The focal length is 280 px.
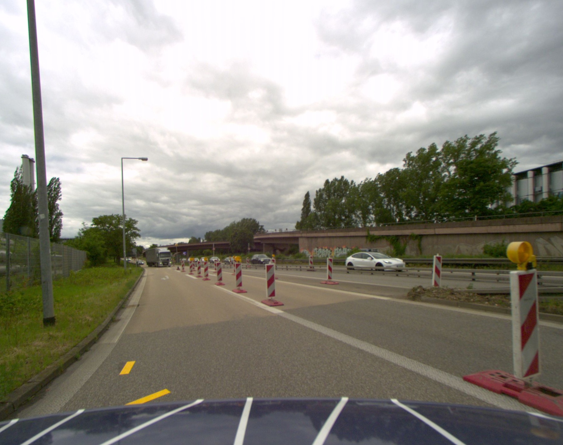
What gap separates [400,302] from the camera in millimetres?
9899

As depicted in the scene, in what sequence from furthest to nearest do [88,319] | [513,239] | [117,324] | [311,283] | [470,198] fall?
1. [470,198]
2. [513,239]
3. [311,283]
4. [117,324]
5. [88,319]

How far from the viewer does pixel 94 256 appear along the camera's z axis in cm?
4180

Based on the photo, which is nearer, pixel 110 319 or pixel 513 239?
pixel 110 319

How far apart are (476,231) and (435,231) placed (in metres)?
4.13

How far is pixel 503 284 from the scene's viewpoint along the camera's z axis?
14.0 m

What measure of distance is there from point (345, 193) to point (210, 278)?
6612 centimetres

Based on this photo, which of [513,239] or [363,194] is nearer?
[513,239]

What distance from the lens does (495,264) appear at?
54.1ft

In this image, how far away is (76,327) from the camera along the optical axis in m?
5.60

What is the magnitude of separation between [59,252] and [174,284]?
27.6 feet

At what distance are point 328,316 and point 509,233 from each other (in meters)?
26.5

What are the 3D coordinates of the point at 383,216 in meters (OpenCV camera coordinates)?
(20.05, -0.92, 60.28)

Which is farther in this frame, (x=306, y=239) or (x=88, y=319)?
(x=306, y=239)

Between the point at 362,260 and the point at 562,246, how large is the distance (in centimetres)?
1601

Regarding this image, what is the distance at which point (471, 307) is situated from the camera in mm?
7343

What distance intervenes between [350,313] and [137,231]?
56.3 m

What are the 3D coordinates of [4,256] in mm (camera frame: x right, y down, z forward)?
(-10793, 1266, 9722)

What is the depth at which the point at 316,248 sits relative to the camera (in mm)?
54856

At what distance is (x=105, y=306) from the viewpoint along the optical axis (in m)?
8.28

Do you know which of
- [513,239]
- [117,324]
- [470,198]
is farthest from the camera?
[470,198]

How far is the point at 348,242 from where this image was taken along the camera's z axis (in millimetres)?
46630

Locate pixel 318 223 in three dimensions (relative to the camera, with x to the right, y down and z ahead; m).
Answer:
(9.78, 0.64, 81.14)
